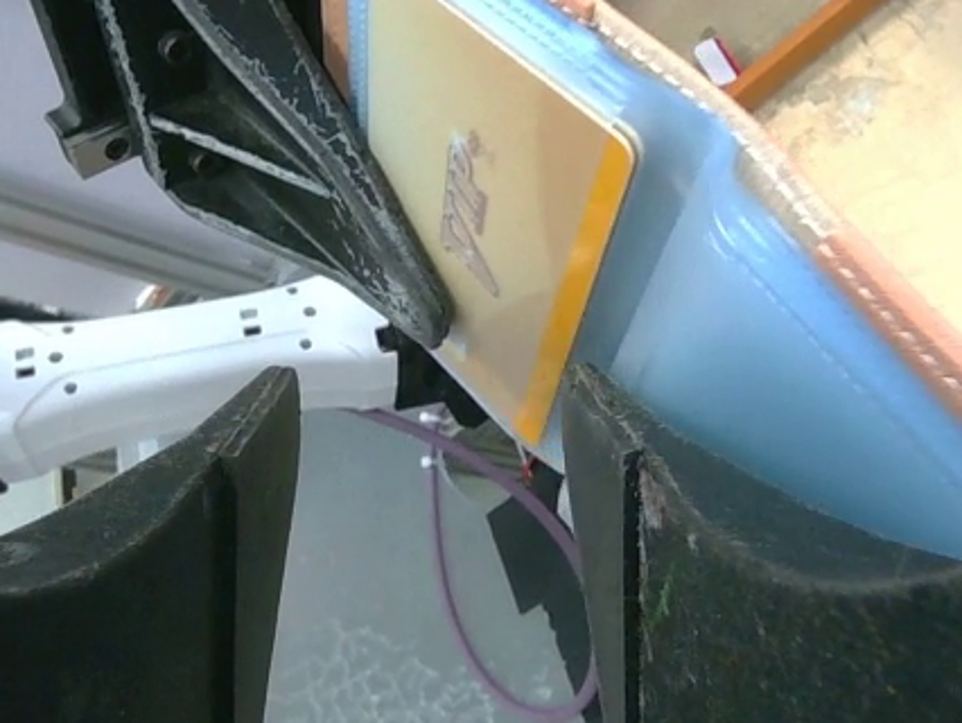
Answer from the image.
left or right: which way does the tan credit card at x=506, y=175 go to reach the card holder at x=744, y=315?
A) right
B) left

A

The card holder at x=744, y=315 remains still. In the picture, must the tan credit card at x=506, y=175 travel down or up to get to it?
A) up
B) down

B

